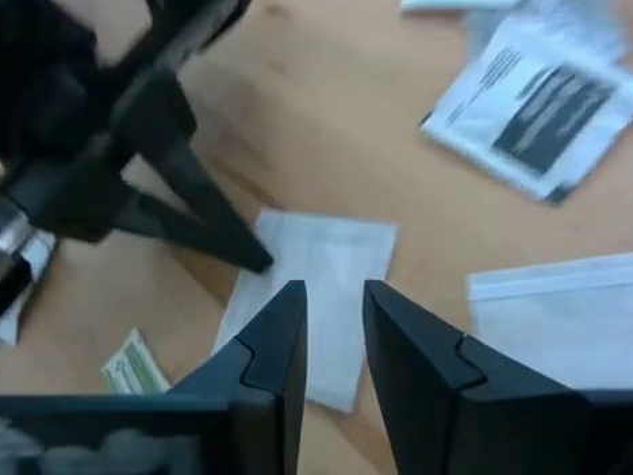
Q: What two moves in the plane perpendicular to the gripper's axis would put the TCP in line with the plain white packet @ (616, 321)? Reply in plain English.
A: The planar move that aligns the end effector with the plain white packet @ (616, 321) is 7.7 cm right and 1.1 cm down.
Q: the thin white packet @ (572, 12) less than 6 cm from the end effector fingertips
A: No
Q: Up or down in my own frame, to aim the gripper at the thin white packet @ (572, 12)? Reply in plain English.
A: For pointing at the thin white packet @ (572, 12), the required vertical shift in the gripper frame is up.
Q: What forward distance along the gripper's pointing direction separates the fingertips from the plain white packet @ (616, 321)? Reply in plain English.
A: Measured along the approach axis, the fingertips are short of the plain white packet @ (616, 321) by 0.9 cm.
